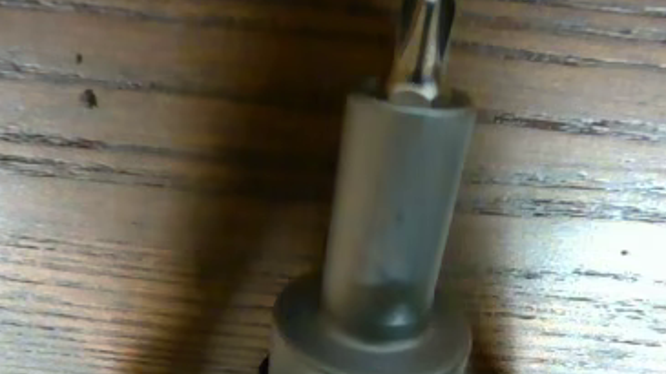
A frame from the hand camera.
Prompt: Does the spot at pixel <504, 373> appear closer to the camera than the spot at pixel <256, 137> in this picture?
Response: Nope

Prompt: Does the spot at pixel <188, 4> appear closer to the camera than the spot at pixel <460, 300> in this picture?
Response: Yep

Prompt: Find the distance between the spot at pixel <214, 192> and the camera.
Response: 71 mm

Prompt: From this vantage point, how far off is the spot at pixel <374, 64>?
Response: 63 mm

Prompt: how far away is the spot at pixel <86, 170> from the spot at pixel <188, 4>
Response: 24 mm

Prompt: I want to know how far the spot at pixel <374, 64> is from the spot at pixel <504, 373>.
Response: 53 mm

